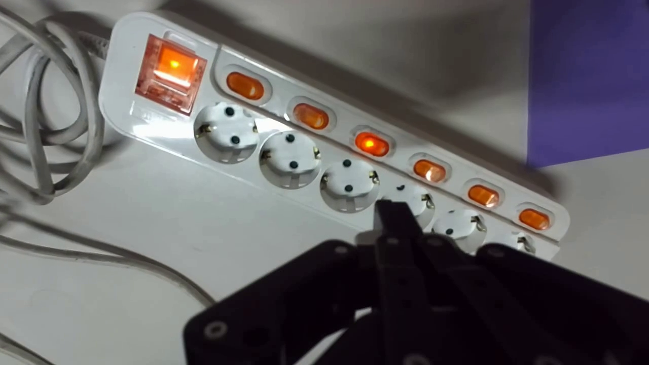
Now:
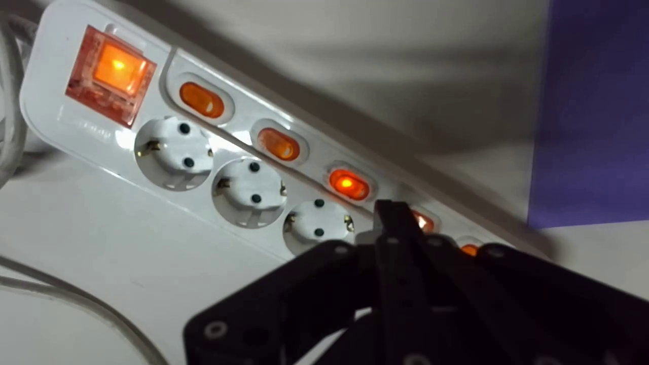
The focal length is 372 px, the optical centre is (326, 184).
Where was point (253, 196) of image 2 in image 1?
[291, 163]
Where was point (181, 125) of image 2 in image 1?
[227, 109]
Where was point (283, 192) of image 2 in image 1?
[317, 156]
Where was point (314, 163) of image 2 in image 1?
[341, 129]
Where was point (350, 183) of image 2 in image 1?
[372, 143]
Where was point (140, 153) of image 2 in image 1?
[197, 135]
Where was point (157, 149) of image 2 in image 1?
[208, 131]
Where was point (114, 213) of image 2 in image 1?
[173, 191]
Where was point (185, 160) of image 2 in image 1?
[232, 138]
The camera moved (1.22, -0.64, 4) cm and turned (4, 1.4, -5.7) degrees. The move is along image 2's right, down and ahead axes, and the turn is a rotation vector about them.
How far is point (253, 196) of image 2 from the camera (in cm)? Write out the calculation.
In image 1: (291, 163)
Lens distortion: small
With the camera's turn undone = (291, 163) rotated by (-4, -1.4, 5.7) degrees = (283, 185)
Disparity in x = 283 - 253 = 30 px
Pixels from centre = 283 - 326 = -43 px
Depth = (focal length · move right - pixels from centre · move ahead) / disparity = (372 · 1.22 - (-43) · 4) / 30 = (453.84 - (-172)) / 30 = 625.84 / 30 = 20.9 cm
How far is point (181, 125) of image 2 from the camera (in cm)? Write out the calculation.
In image 1: (227, 109)
Lens distortion: small
With the camera's turn undone = (227, 109) rotated by (-4, -1.4, 5.7) degrees = (225, 125)
Disparity in x = 225 - 181 = 44 px
Pixels from centre = 225 - 326 = -101 px
Depth = (focal length · move right - pixels from centre · move ahead) / disparity = (372 · 1.22 - (-101) · 4) / 44 = (453.84 - (-404)) / 44 = 857.84 / 44 = 19.5 cm
